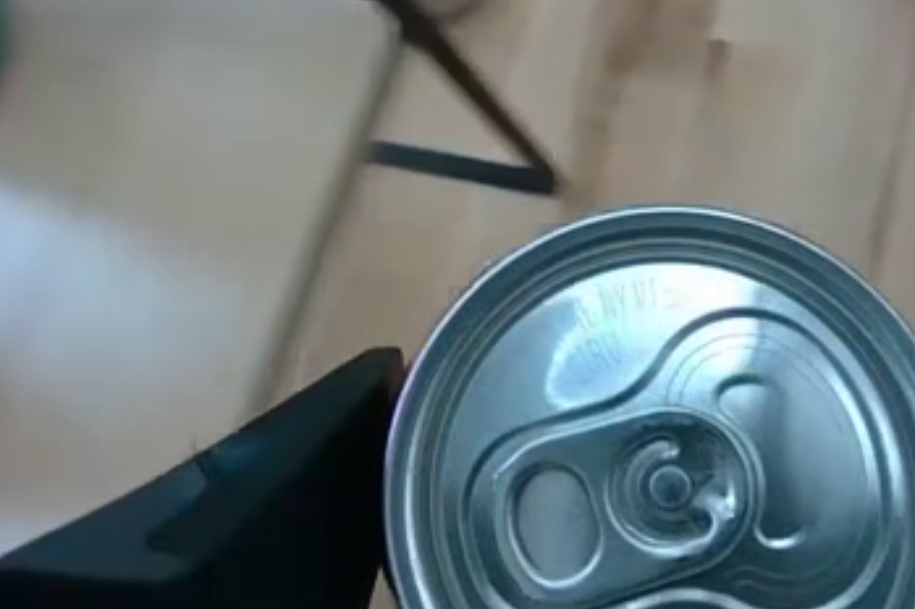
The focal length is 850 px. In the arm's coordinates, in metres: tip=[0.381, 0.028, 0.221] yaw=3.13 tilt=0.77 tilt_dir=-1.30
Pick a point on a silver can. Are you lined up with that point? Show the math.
Silver can: at (682, 479)
Going straight down, the gripper lands at: (660, 389)
Error right in the picture ≈ 0.006 m
Error up in the picture ≈ -0.014 m
Picture right, in the arm's axes = (cos(yaw), sin(yaw)) = (cos(3.13), sin(3.13)) = (-1.000, 0.012)
Picture up, in the arm's axes = (-sin(yaw), cos(yaw)) = (-0.012, -1.000)
Move = error right * picture right + error up * picture up = 0.006 * (-1.000, 0.012) + (-0.014) * (-0.012, -1.000) = (-0.006, 0.014) m
Target = tip + move = (0.381, 0.028) + (-0.006, 0.014) = (0.375, 0.042) m
Distance to move = sqrt((-0.006)^2 + 0.014^2) = 0.015 m
Lined up (within 0.02 m)? 0.015 < 0.02, so yes
